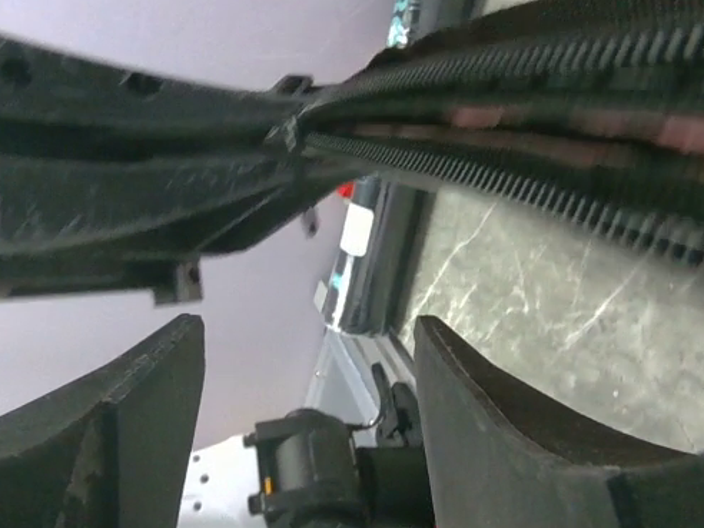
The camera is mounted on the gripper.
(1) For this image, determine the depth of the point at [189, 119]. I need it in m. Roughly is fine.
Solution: about 0.17 m
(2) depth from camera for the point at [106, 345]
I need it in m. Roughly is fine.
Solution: about 0.69 m
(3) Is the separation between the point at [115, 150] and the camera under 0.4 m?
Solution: yes
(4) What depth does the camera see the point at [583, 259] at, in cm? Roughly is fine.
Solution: about 39 cm
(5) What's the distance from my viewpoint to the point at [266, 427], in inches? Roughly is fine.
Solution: about 18 in
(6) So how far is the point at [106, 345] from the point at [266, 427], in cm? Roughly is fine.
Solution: about 32 cm
